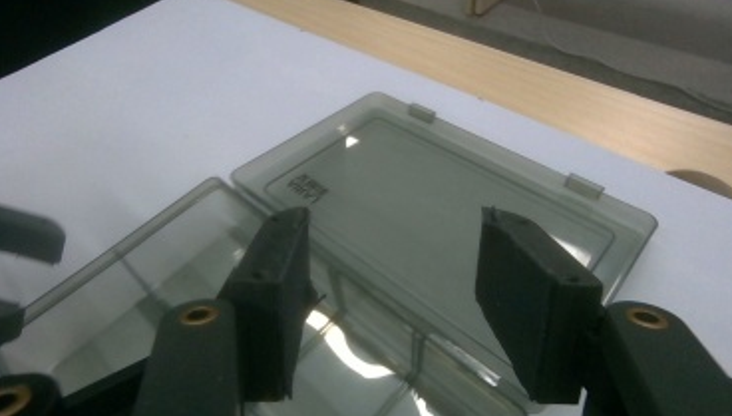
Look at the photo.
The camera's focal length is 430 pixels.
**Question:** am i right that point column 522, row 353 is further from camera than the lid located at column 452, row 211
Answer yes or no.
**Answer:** No.

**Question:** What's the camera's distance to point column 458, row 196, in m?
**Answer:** 0.268m.

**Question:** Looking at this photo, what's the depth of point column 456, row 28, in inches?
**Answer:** 67.2in.

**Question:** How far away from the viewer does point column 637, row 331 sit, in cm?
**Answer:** 6.4cm.

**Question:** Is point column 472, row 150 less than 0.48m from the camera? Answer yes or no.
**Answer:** Yes.

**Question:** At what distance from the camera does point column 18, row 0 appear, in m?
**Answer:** 0.604m.

